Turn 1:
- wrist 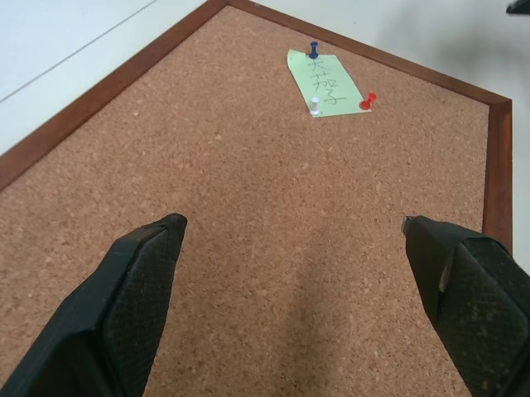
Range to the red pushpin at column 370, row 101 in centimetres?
About 24.8cm
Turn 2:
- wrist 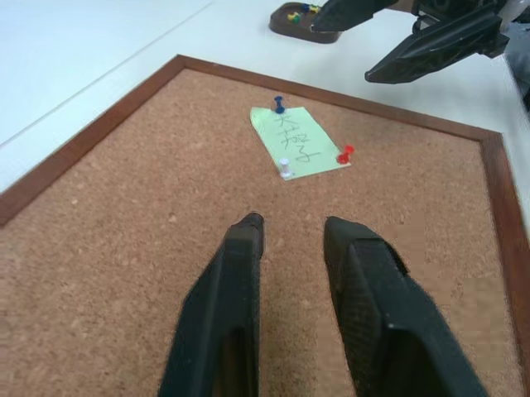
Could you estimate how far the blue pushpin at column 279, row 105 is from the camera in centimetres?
About 25.7cm
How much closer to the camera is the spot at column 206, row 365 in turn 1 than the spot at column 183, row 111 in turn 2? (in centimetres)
11.1cm
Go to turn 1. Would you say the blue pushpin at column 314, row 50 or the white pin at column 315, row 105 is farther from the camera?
The blue pushpin
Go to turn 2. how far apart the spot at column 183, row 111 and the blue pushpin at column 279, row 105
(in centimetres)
About 7.4cm
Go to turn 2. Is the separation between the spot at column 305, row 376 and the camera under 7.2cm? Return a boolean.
False
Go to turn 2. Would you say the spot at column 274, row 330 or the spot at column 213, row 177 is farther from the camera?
The spot at column 213, row 177
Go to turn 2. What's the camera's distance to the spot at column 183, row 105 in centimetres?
About 25.7cm
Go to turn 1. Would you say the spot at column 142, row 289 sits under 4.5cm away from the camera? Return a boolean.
False
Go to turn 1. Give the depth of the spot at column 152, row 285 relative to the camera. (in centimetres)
About 7.8cm
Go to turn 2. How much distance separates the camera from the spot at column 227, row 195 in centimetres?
About 19.7cm
